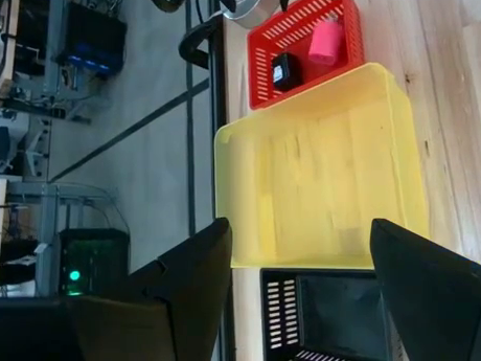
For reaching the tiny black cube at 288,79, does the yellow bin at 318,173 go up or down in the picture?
up

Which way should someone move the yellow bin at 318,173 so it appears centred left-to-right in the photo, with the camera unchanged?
left

